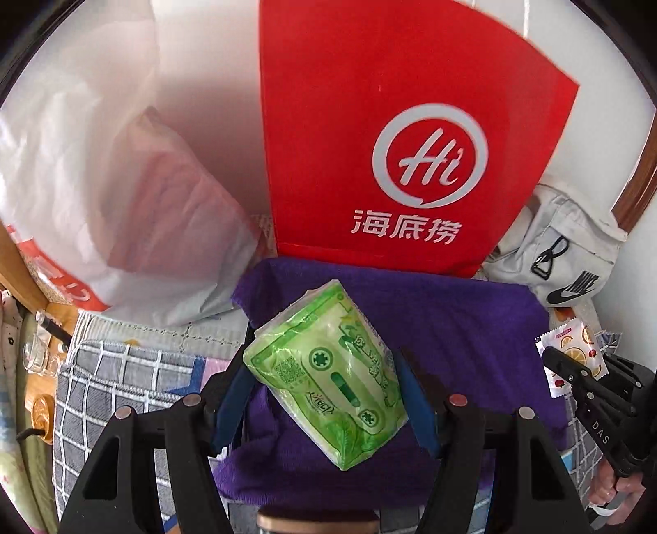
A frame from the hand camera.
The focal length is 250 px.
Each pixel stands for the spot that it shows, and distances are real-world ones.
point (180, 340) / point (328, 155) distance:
0.211 meters.
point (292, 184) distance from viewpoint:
0.172 meters.
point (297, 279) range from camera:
0.235 meters.
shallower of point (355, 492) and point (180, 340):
Point (355, 492).
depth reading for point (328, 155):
0.150 meters.
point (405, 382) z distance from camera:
0.095 meters.
